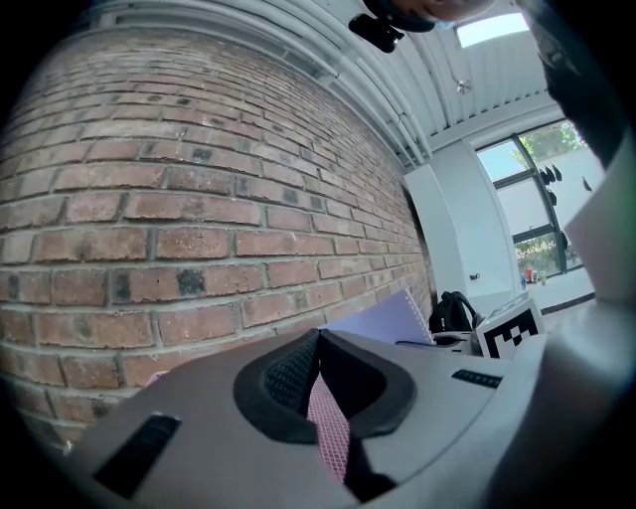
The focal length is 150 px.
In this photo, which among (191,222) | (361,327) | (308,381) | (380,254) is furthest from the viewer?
(380,254)

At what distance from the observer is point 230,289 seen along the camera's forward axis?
8.30 inches

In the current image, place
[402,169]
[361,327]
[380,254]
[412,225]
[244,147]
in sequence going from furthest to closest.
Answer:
[402,169] > [412,225] > [380,254] > [244,147] > [361,327]

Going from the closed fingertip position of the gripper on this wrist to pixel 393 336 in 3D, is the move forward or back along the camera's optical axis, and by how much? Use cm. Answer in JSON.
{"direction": "forward", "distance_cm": 9.2}

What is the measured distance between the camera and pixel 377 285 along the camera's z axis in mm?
501

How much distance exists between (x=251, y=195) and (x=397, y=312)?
1.091 ft

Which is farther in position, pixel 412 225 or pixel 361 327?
pixel 412 225

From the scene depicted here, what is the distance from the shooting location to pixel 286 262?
0.952ft

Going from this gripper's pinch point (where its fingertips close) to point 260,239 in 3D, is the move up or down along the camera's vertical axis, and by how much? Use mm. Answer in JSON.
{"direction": "up", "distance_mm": 83}

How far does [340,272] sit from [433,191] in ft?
4.21

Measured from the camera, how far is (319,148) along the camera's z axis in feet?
1.55

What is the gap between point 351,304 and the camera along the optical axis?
38.8 centimetres

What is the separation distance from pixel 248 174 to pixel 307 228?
175 millimetres

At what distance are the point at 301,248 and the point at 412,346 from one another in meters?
0.27

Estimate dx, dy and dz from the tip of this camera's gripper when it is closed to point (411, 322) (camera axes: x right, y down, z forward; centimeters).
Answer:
(13.0, 4.6, 7.9)

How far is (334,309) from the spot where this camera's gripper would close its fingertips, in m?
0.25

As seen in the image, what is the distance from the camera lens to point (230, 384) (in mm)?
45

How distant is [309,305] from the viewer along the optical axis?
0.988ft

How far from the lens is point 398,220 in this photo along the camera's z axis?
2.894 ft

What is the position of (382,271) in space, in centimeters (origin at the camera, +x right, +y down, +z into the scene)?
(24.7, 6.4, 54.9)

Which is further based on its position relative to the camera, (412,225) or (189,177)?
(412,225)

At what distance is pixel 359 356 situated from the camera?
68 mm

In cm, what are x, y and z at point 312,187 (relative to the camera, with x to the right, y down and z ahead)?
(-1.5, -18.9, 39.5)

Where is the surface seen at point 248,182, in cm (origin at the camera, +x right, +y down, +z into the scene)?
(-14.0, -14.8, 27.1)

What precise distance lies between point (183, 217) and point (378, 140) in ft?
5.94

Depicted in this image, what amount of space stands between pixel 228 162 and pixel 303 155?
23.8cm

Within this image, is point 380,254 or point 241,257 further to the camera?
point 380,254
